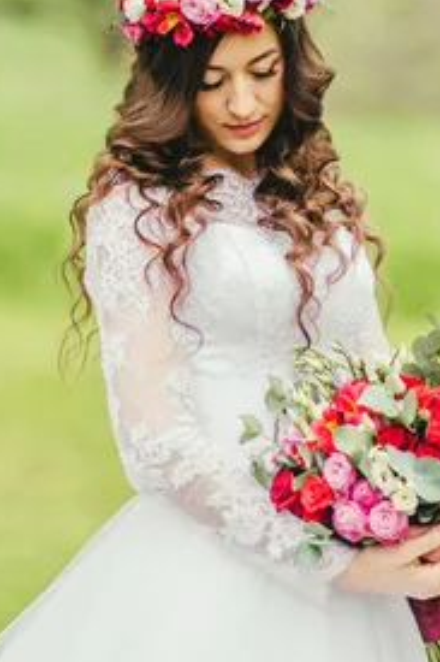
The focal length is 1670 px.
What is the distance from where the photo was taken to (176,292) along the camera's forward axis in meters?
3.57

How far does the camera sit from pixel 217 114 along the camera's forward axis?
3.74 m

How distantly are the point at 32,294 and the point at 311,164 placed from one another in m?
10.8

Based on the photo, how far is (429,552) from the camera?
3326mm

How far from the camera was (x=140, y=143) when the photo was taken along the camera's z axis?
3724mm

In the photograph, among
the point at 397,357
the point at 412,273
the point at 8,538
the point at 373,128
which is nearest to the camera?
the point at 397,357

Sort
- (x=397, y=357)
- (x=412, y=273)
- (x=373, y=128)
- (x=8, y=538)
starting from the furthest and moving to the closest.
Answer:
1. (x=373, y=128)
2. (x=412, y=273)
3. (x=8, y=538)
4. (x=397, y=357)

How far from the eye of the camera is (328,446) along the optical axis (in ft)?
10.6

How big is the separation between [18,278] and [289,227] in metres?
11.1

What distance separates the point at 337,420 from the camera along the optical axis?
324cm

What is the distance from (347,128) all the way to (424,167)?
6.67 feet

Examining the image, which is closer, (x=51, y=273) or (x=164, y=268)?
(x=164, y=268)

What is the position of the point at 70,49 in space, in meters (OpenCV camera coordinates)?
(-2.36, -4.45, 26.25)

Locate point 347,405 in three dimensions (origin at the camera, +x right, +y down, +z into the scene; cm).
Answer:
(25, 15, 326)

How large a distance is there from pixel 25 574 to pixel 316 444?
5298mm

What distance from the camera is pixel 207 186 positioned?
376cm

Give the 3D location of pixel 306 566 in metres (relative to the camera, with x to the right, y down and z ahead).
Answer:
(0.17, 0.47, 3.36)

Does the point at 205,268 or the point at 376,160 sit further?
the point at 376,160

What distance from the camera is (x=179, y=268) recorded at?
142 inches

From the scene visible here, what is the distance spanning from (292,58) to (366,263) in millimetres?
515

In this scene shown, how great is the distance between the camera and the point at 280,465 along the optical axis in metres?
3.33

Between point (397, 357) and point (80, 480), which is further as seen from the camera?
point (80, 480)

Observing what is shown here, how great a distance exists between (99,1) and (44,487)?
49.9 feet
